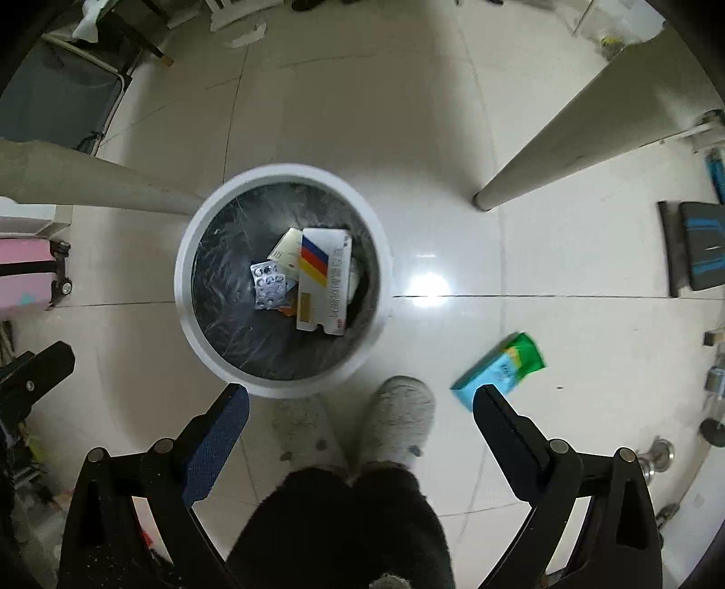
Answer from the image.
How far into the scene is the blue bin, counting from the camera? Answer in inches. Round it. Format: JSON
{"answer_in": null}

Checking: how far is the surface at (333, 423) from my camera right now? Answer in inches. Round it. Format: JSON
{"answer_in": 21}

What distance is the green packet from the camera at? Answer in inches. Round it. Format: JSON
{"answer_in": 19}

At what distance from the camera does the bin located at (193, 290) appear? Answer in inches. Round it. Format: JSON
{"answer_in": 11}

